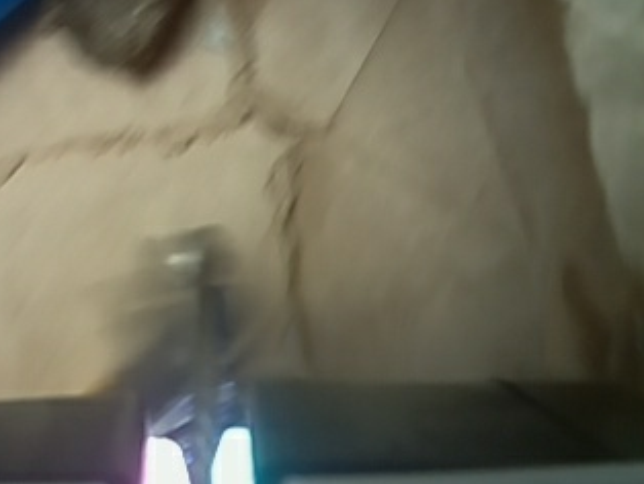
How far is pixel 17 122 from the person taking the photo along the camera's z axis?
15.8 centimetres

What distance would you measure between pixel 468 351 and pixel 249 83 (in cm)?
8.5

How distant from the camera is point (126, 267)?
0.542ft

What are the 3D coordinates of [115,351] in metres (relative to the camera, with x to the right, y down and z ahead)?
(-0.051, 0.028, 0.166)

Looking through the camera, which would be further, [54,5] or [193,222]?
[193,222]

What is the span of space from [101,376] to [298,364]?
0.163ft

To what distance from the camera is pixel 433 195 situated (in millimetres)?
173

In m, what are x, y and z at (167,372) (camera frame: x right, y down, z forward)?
(-0.038, 0.033, 0.169)

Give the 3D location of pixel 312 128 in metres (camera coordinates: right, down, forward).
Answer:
(-0.002, -0.028, 0.168)

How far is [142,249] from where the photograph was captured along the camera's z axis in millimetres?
165

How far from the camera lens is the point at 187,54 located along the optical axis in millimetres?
162

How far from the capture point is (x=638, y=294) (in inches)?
2.98

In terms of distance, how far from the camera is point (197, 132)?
16.5 centimetres

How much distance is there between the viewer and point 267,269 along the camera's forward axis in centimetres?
17.0

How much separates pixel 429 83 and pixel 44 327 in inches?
4.45

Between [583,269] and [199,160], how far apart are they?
9.2 centimetres

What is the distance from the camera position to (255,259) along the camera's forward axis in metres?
0.17

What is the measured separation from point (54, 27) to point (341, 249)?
9.0cm

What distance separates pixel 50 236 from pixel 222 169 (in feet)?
0.15

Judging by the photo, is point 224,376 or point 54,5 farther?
point 224,376
